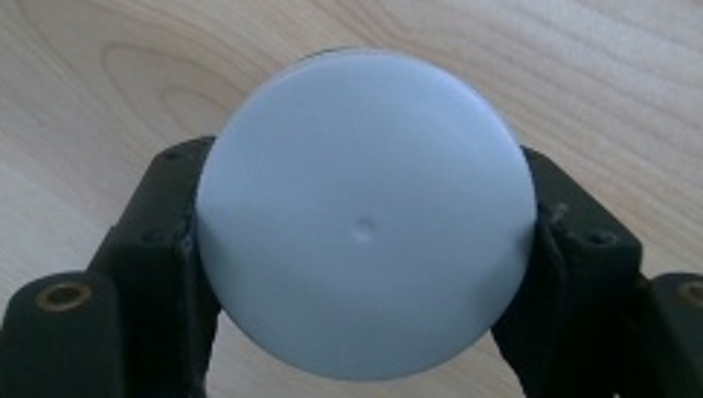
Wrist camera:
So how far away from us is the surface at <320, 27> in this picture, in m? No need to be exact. 0.17 metres
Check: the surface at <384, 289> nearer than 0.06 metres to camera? nope
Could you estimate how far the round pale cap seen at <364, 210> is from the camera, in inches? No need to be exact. 3 inches
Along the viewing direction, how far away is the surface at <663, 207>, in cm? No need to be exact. 19 centimetres
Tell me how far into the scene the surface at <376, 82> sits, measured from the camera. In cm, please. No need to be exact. 8 centimetres
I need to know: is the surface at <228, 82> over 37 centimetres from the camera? nope
